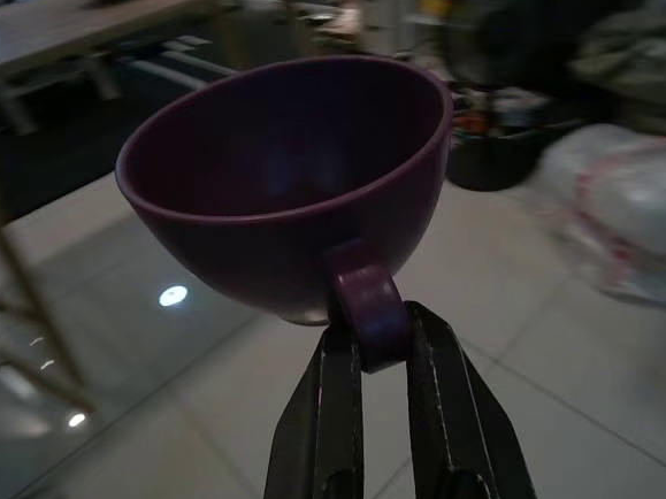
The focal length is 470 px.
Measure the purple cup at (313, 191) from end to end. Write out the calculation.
Physical size ~ 8.6 cm
Edge pixels: (122, 149), (430, 218)
Size in the image = sqrt((430 - 122)**2 + (218 - 149)**2) = 316 px
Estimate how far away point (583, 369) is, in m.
0.970
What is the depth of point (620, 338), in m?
1.009
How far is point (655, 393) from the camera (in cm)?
91.8
